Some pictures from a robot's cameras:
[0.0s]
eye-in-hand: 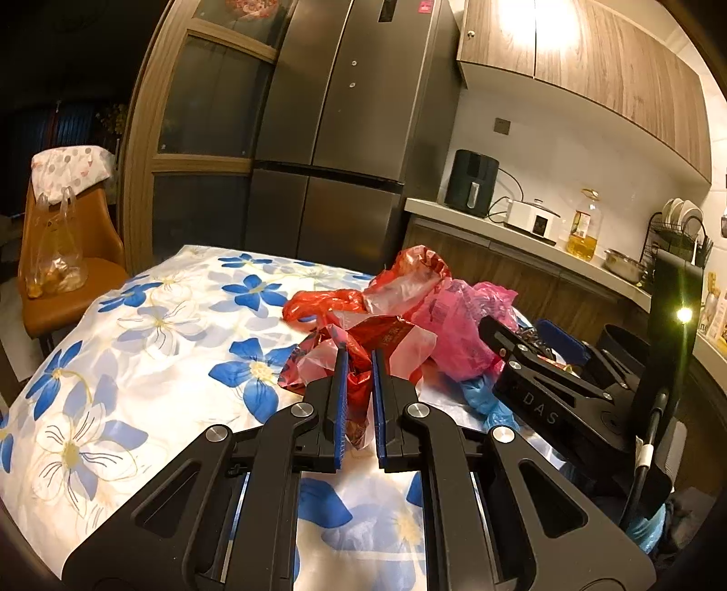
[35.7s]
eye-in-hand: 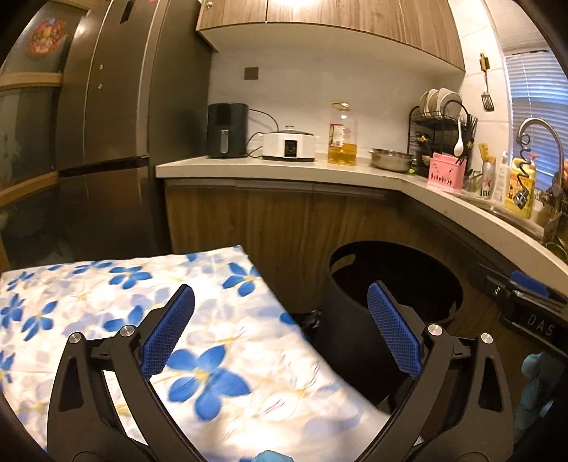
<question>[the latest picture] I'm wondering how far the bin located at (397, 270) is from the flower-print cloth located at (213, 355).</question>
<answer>The segment joining the flower-print cloth located at (213, 355) and the bin located at (397, 270) has a length of 13.9 inches.</answer>
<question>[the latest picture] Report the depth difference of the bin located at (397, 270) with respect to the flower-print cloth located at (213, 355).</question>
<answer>The distance from the camera to the bin located at (397, 270) minus the distance to the flower-print cloth located at (213, 355) comes out to 6.2 inches.</answer>
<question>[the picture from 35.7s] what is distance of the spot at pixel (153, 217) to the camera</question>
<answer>The estimated depth of the spot at pixel (153, 217) from the camera is 30.7 inches.</answer>
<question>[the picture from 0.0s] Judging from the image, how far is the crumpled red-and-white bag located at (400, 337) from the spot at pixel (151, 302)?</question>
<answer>The crumpled red-and-white bag located at (400, 337) and the spot at pixel (151, 302) sit about 12.1 inches from each other.</answer>
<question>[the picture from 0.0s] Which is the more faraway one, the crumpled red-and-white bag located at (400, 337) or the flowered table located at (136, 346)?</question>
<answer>Between the crumpled red-and-white bag located at (400, 337) and the flowered table located at (136, 346), the more distant from the lens is the flowered table.</answer>
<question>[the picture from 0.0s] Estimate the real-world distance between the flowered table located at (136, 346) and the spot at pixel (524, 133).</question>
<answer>Taking depth into account, the flowered table located at (136, 346) and the spot at pixel (524, 133) are 66.8 inches apart.</answer>
